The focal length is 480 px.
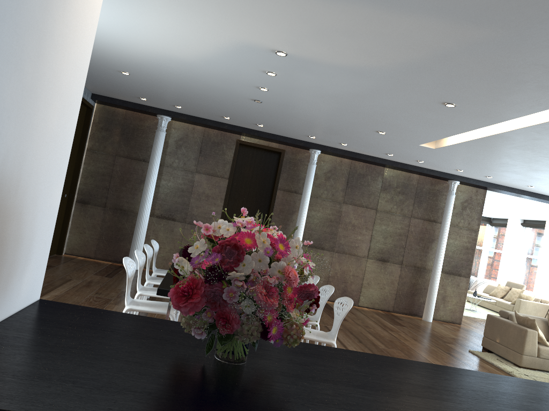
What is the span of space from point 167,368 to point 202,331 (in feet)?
0.52

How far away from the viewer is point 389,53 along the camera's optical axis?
13.0ft

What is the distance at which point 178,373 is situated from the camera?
1.47 m

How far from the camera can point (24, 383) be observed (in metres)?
1.19

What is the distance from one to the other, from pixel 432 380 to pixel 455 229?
860 cm

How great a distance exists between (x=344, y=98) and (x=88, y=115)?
5290mm

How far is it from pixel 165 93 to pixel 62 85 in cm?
577

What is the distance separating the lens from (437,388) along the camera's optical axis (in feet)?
6.09

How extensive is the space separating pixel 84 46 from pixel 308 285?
1297mm

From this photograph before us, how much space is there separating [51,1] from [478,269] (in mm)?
18420

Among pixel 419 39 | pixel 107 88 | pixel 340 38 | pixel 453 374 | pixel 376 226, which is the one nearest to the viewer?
pixel 453 374

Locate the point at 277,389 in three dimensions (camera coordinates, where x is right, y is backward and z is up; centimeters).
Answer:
(1, -150, -58)

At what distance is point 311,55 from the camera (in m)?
4.40

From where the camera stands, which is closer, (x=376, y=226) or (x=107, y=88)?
(x=107, y=88)

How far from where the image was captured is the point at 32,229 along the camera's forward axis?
1.74m

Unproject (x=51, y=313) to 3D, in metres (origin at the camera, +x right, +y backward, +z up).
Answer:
(-0.85, -1.82, -0.42)

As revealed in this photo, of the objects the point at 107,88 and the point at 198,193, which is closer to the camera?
the point at 107,88

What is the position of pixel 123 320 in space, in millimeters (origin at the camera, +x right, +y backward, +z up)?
(-613, -1930, -467)

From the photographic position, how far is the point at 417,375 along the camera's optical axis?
1.99m

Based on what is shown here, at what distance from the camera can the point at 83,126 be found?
873cm

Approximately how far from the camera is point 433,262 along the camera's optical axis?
968 centimetres

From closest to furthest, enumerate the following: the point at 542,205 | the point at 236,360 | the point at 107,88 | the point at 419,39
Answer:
the point at 236,360, the point at 419,39, the point at 107,88, the point at 542,205

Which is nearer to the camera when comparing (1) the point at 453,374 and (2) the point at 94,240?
(1) the point at 453,374
